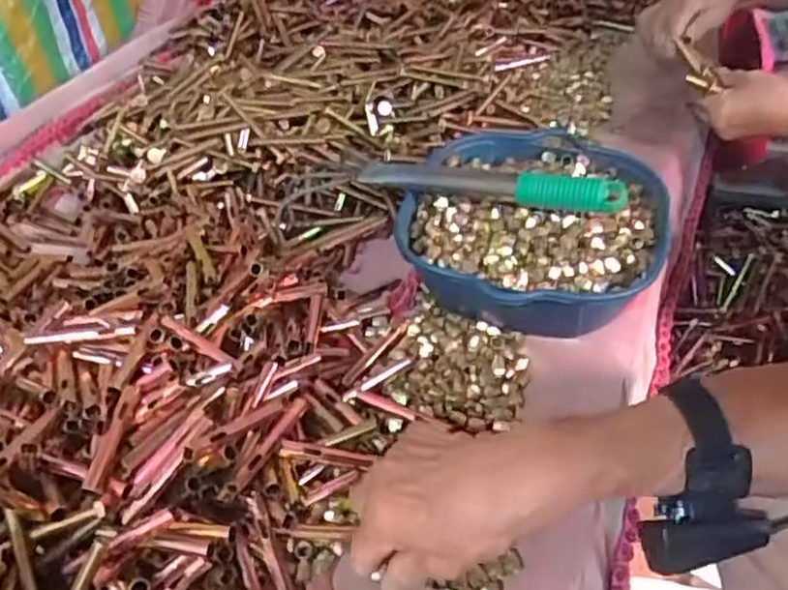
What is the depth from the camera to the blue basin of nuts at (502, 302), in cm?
66.3
